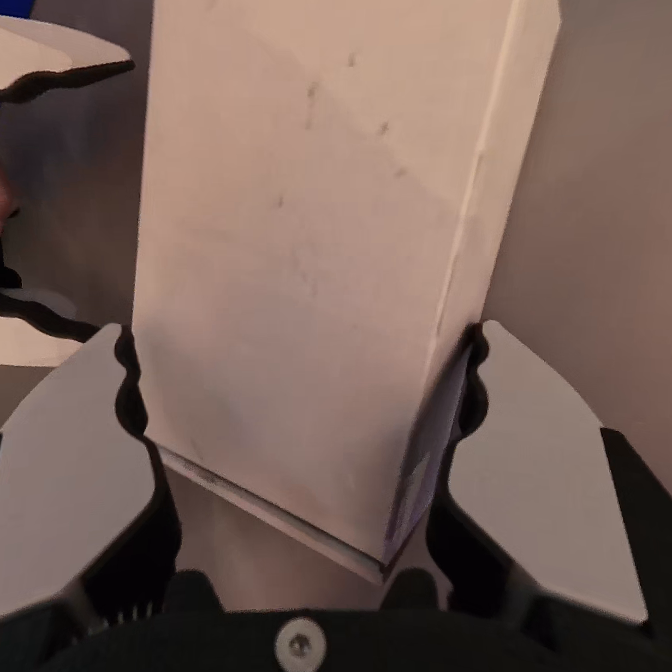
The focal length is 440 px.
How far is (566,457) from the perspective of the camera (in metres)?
0.082

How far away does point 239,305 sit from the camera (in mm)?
128

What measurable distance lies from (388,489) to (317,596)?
0.373 feet

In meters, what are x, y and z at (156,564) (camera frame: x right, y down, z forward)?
(-0.030, 0.038, 0.071)

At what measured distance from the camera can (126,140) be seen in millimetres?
214

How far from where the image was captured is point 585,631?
57mm

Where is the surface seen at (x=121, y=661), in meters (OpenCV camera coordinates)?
(-0.024, 0.036, 0.047)

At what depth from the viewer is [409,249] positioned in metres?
0.105

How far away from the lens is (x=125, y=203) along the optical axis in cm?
22.1

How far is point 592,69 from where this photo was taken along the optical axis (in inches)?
5.11

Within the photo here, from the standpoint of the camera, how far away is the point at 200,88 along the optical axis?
125 millimetres

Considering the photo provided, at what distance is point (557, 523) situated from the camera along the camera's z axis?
70 millimetres

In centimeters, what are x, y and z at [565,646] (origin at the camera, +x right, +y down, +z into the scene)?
(2.8, 3.8, 5.5)
